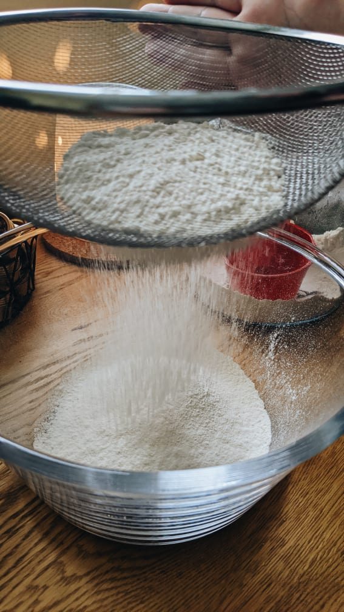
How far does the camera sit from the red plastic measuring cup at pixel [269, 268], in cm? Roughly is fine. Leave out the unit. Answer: 59
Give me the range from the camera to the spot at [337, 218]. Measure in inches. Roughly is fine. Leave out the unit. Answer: 26
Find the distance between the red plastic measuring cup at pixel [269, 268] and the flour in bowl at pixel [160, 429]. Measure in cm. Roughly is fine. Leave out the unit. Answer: 18
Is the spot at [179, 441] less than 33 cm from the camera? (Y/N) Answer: N
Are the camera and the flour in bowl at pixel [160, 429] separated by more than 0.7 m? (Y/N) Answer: N
